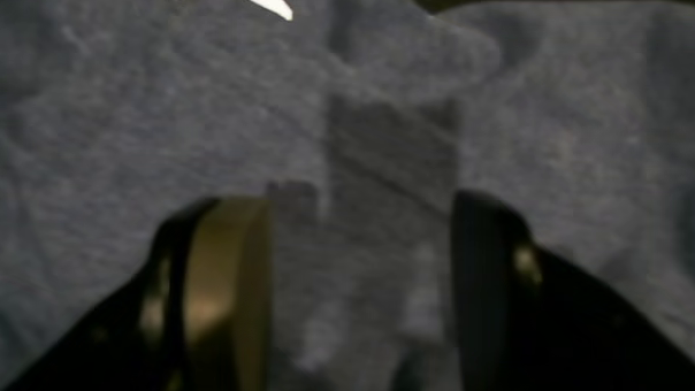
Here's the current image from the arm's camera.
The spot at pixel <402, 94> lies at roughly 16.7 centimetres from the camera.
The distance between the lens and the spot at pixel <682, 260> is 17.0 centimetres.
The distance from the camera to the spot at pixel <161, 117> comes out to 15.9 centimetres.
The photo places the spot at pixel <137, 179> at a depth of 15.9 centimetres.
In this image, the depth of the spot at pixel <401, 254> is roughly 16.1 centimetres.
